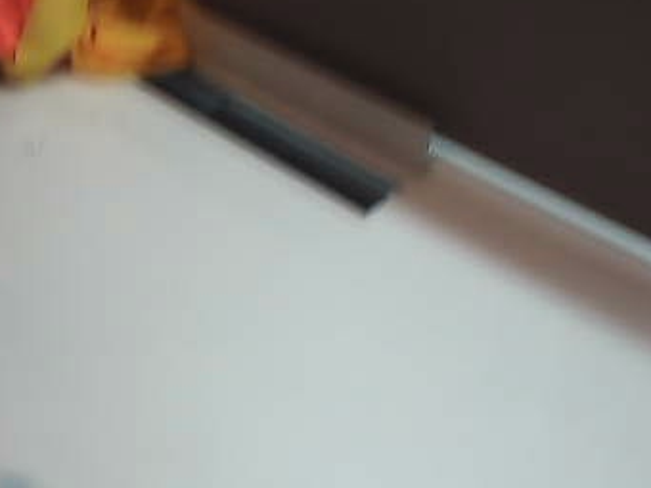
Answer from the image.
distance camera to pixel (56, 443) - 0.614 m.
pixel (257, 270) camera distance - 0.779 m.
pixel (186, 255) depth estimate - 0.788 m.
